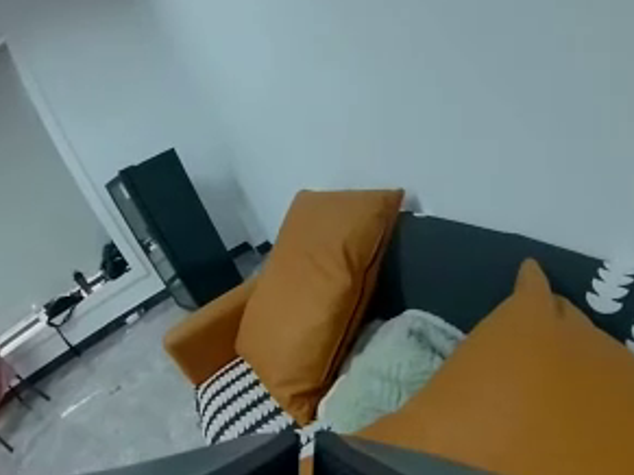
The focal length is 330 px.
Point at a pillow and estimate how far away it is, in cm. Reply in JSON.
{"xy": [310, 297], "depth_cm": 70.3}
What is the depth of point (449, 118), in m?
0.47
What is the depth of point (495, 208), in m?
0.49
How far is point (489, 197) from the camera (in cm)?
48.8
